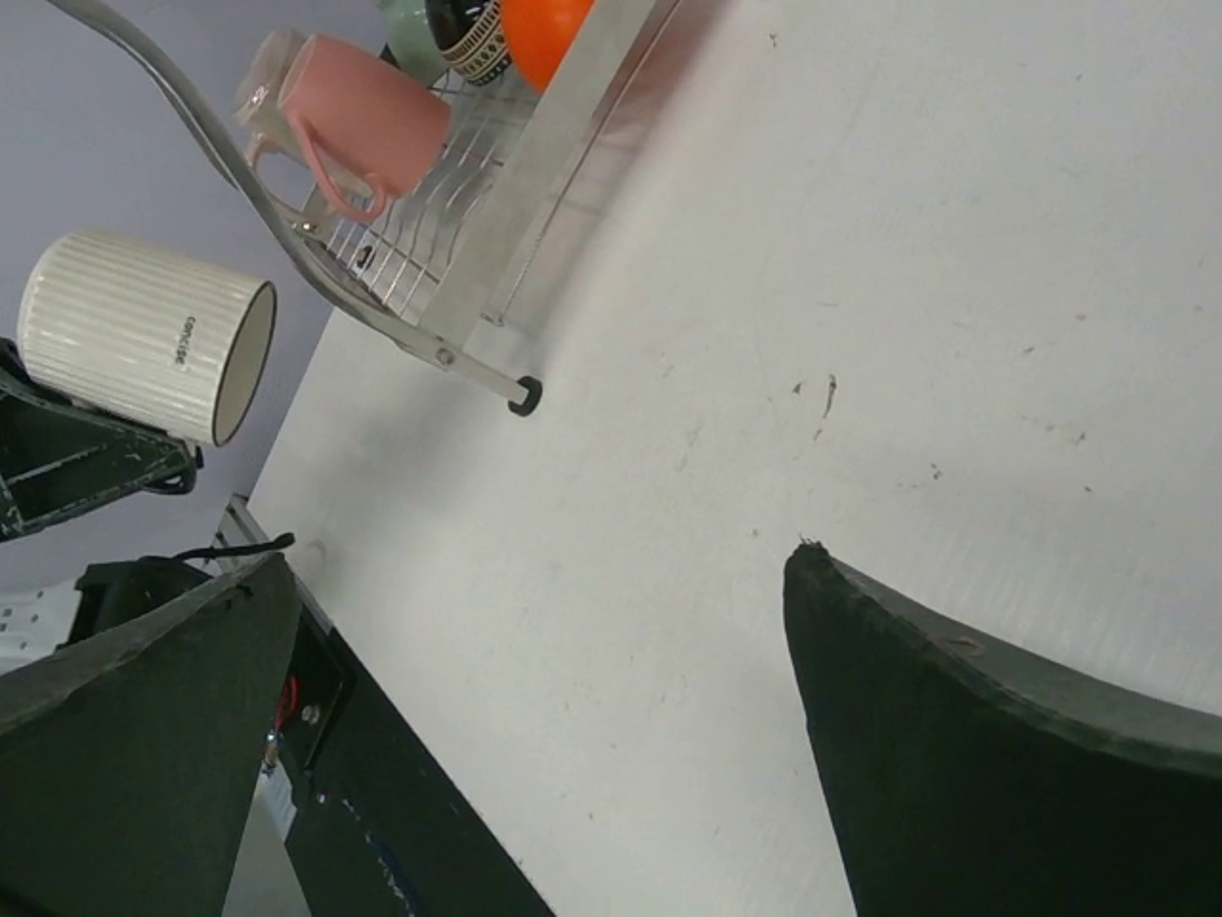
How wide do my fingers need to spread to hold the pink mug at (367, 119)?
11.1 cm
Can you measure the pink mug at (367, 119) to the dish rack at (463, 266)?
20.2 cm
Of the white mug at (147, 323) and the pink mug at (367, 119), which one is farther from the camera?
the pink mug
